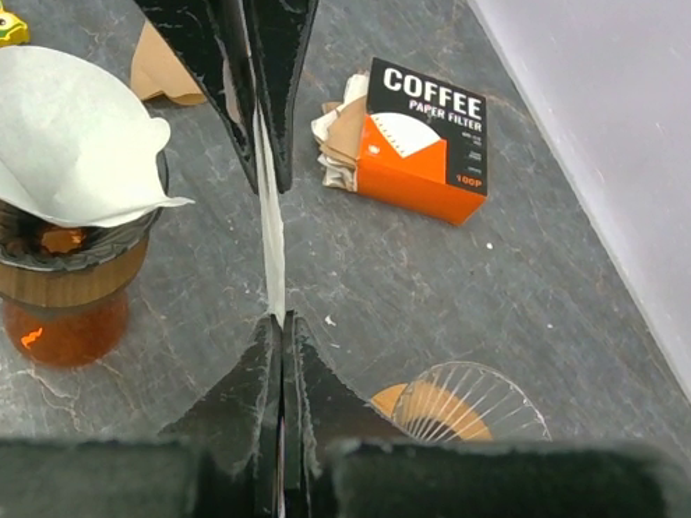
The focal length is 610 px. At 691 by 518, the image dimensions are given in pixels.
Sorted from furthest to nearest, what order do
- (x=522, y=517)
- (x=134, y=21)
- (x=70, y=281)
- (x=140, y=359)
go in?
(x=134, y=21), (x=140, y=359), (x=70, y=281), (x=522, y=517)

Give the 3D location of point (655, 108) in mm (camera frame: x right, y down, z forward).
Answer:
(317, -155, 652)

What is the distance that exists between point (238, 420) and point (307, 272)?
45.8cm

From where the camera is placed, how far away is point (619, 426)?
0.593 meters

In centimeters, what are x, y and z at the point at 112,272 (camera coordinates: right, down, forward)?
(-12.3, 0.7, 30.8)

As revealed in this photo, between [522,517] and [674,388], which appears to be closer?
[522,517]

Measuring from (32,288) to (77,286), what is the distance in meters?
0.022

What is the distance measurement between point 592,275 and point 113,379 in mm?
498

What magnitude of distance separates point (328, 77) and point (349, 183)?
14.7 centimetres

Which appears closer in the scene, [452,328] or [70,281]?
[70,281]

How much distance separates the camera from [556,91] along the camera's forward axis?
2.462ft

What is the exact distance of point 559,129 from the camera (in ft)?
2.449

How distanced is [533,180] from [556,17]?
0.204m

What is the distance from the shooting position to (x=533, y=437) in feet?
1.082

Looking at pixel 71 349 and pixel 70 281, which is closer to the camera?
pixel 70 281

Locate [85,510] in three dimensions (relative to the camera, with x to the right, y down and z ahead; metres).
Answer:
(-0.013, 0.013, 0.030)

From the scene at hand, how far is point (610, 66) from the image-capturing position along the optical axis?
68.8cm

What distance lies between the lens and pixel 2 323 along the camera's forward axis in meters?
0.421

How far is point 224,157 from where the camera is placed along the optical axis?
55.9 centimetres

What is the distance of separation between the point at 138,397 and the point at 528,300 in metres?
0.386

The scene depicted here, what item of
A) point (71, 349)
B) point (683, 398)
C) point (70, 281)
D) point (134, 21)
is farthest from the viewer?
point (683, 398)

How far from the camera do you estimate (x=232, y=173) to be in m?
0.554

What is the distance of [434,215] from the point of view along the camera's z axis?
0.613 metres
